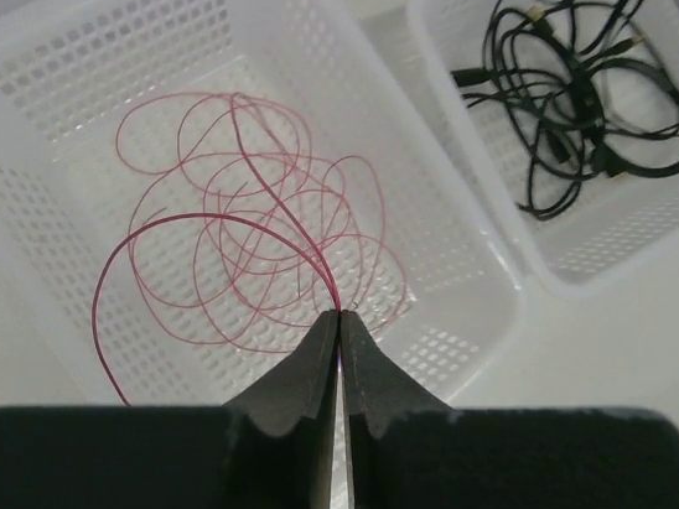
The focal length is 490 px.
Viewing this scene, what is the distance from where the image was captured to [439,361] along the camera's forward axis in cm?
34.7

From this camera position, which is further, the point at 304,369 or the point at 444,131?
the point at 444,131

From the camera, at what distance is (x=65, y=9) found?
11.59 inches

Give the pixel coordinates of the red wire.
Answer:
[254, 245]

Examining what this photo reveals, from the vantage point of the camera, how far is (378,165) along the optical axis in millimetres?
384

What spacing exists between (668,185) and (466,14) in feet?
0.84

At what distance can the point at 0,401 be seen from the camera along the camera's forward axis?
35.1 centimetres

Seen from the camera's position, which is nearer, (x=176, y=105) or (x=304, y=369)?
(x=304, y=369)

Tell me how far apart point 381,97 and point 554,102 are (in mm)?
212

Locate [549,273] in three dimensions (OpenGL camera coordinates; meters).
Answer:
(0.149, -0.013, -0.342)

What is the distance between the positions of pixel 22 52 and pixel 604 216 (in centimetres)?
47.9

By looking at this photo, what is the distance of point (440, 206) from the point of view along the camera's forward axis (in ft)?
1.17

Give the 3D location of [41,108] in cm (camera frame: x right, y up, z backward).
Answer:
(-20.7, 10.1, -33.8)

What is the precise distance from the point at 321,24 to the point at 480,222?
180 millimetres

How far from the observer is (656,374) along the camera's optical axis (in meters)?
0.47

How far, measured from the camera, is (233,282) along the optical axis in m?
0.39

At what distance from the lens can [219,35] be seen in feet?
1.27

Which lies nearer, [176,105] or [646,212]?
[176,105]
